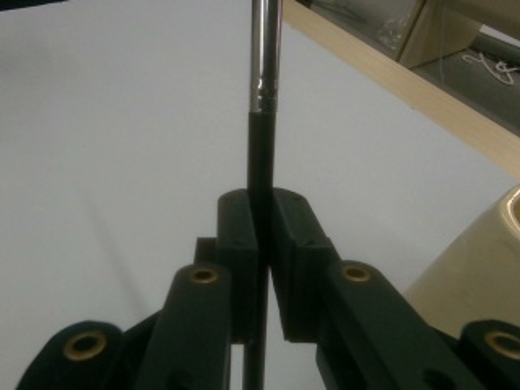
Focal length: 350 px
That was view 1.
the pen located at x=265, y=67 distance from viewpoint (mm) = 78
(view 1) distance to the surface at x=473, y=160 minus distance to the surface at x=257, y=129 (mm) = 251
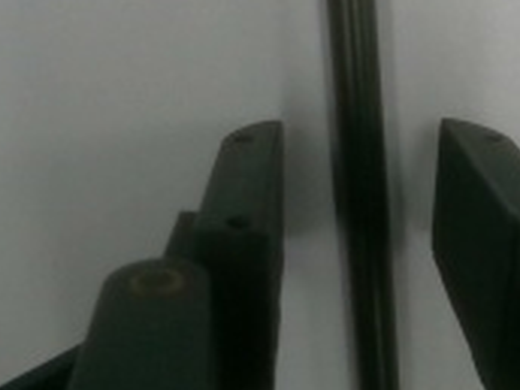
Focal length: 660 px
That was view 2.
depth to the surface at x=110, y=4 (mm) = 108
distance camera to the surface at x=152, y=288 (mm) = 67
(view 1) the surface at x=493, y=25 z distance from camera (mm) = 1329
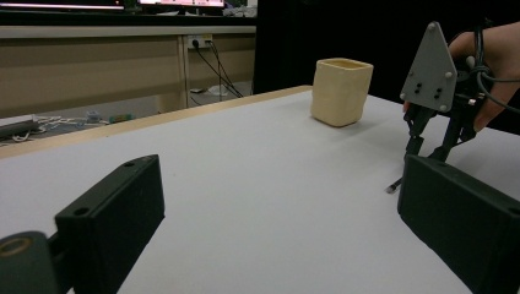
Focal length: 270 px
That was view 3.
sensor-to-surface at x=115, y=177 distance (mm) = 75
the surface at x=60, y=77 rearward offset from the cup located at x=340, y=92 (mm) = 817
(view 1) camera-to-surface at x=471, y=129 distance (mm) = 396
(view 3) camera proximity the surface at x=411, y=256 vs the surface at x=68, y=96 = surface at x=411, y=256
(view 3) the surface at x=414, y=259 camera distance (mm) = 244
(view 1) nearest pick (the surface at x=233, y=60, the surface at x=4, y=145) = surface at x=4, y=145
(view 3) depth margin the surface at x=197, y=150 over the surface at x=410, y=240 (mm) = 131
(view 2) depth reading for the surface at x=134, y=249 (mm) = 126
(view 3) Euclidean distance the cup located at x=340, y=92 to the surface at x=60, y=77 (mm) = 1398
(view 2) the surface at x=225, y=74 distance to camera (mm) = 111
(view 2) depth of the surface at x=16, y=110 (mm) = 116
